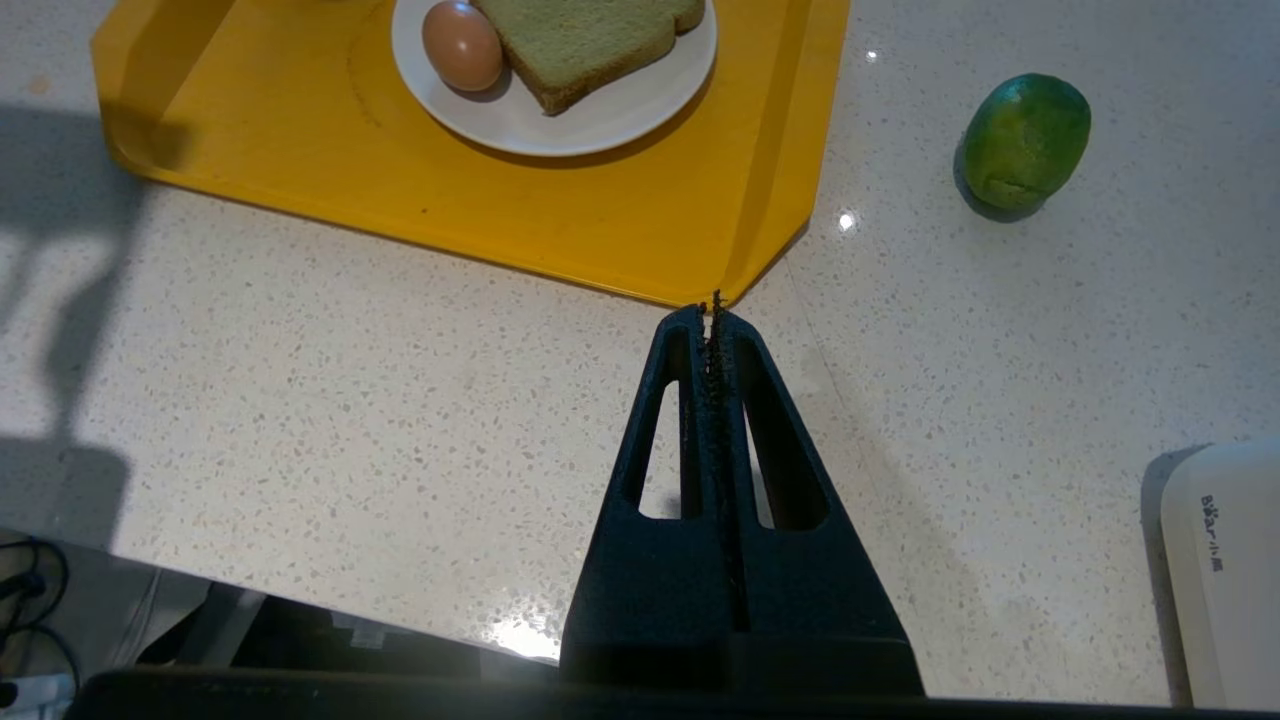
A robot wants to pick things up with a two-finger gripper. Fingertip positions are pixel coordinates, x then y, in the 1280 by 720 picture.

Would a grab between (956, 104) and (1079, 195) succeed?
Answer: Yes

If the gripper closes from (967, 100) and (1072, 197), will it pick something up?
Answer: Yes

